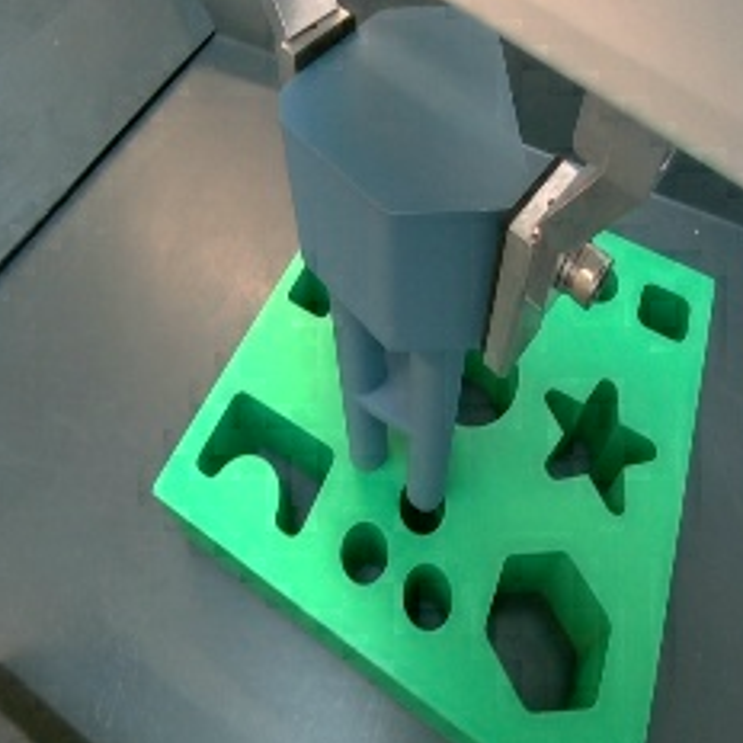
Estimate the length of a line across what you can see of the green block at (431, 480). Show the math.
Real span ≈ 24.2 cm
Endpoints: (180, 443), (680, 517)
Span in the image = √((680 − 180)² + (517 − 443)²) = 505 px
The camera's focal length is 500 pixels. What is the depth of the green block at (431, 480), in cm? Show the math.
Distance = focal length × real span / span in the image = 500 × 24.2 / 505 = 24.0 cm
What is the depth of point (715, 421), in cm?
30.4
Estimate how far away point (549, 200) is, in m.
0.115
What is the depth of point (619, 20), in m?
0.068
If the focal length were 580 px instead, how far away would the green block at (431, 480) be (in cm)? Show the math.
Distance = focal length × real span / span in the image = 580 × 24.2 / 505 = 27.8 cm
